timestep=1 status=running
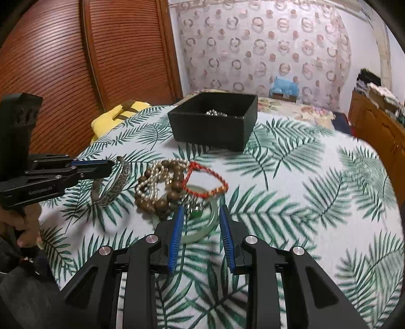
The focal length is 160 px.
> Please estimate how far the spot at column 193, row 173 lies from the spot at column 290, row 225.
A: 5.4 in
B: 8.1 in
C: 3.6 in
A
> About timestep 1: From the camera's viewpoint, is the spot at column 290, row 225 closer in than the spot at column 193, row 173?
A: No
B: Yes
B
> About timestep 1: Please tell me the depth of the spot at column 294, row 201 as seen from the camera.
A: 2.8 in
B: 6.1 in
B
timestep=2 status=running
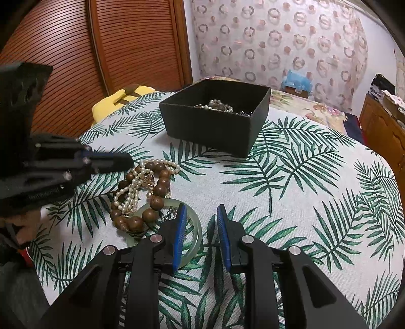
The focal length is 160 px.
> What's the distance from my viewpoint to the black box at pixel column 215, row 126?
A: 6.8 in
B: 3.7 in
A
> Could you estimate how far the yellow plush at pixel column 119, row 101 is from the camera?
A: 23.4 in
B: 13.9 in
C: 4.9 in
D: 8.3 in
A
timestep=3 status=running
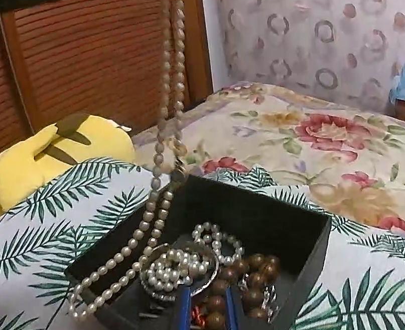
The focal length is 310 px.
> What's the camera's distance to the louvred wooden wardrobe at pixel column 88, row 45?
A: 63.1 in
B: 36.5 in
B
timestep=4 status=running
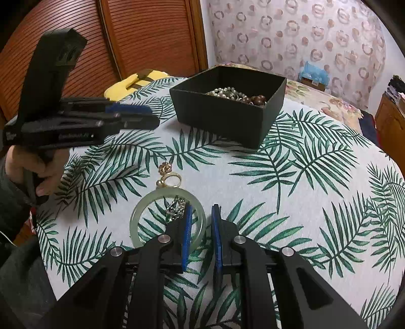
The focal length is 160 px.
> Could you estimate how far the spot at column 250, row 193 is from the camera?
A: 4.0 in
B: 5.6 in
B
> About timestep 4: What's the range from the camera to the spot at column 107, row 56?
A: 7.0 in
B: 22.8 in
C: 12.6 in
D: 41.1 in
B
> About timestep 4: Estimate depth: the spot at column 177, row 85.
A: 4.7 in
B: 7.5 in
B
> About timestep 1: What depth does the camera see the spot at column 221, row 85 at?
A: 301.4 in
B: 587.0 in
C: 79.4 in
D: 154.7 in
C
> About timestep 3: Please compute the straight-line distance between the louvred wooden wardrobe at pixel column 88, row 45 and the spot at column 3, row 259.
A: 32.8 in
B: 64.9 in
A
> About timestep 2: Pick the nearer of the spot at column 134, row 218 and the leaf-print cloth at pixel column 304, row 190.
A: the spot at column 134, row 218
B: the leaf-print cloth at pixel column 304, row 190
A
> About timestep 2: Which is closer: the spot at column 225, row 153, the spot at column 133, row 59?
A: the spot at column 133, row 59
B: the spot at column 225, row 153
B
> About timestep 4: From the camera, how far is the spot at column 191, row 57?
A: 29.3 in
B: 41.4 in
B
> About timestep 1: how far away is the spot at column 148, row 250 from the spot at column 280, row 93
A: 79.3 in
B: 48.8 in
A
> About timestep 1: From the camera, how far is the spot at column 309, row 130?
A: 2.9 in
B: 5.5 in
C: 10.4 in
C
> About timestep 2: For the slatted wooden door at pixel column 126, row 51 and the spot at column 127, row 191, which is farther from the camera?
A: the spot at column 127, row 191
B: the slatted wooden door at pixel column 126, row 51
B
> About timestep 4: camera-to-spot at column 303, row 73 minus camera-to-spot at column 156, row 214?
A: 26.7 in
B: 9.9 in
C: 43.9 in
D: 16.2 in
C
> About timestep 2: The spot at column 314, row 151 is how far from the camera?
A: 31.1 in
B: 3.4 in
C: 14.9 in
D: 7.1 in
D
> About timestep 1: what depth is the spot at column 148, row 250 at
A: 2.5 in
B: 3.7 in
A
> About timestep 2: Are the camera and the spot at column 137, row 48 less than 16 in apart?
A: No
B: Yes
A
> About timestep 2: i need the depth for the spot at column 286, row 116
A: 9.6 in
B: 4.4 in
A
